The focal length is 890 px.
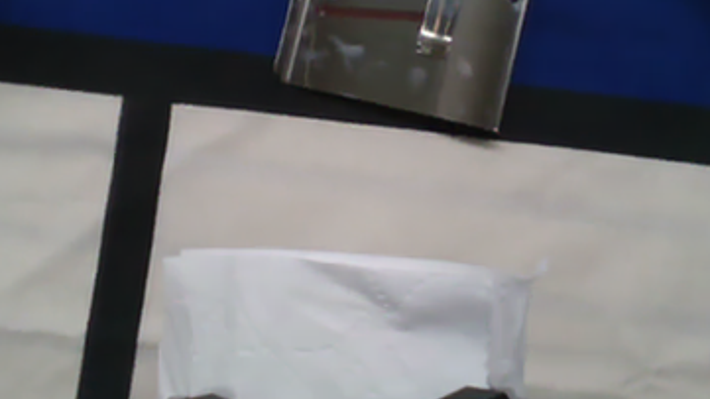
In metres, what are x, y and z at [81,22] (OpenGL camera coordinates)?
(-0.118, 0.076, -0.381)

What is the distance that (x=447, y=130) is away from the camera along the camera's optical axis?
1.256ft

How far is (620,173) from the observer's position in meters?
0.384

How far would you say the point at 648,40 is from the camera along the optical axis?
389 millimetres

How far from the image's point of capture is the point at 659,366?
14.83 inches

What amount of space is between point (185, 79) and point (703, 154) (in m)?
0.226

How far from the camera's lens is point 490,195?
1.250ft

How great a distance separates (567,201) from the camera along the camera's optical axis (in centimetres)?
38.2

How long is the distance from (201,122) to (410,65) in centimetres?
9.3

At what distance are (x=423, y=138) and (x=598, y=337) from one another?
11.1 cm

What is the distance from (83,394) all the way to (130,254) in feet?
0.193

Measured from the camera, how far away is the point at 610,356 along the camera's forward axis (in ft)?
1.235

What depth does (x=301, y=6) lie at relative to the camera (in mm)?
383

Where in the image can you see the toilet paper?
[341,337]

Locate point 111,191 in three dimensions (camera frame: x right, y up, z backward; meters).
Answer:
(-0.103, 0.003, -0.375)
